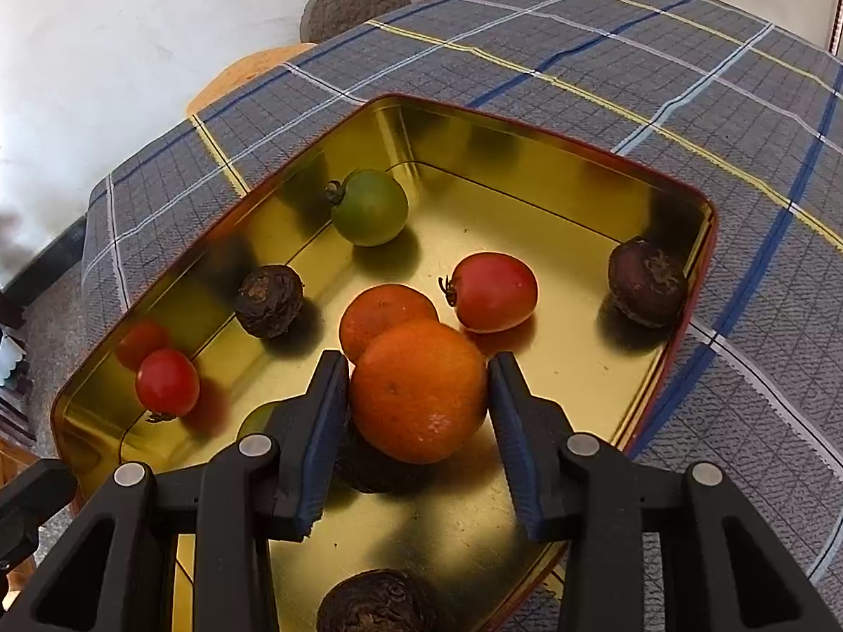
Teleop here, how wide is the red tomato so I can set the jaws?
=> The estimated width of the red tomato is 0.032m.
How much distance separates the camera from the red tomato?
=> The distance between the lens and the red tomato is 0.155m.
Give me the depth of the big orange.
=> The big orange lies at roughly 0.101m from the camera.
